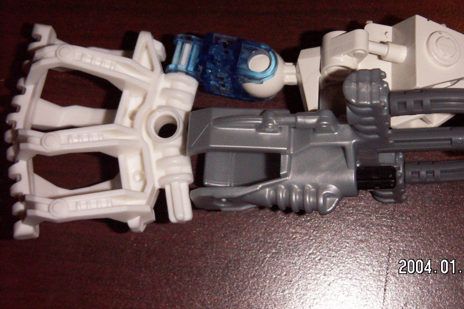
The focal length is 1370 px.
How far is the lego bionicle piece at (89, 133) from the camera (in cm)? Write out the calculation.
Endpoints: (36, 24), (36, 237)
Actual size ≈ 4.5 cm
Size in the image = 237 - 24 = 213 px
Depth = focal length × actual size / size in the image = 1370 × 4.5 / 213 = 28.9 cm
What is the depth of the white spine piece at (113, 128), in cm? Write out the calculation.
Endpoints: (35, 24), (35, 237)
Actual size ≈ 4.5 cm
Size in the image = 237 - 24 = 213 px
Depth = focal length × actual size / size in the image = 1370 × 4.5 / 213 = 28.9 cm
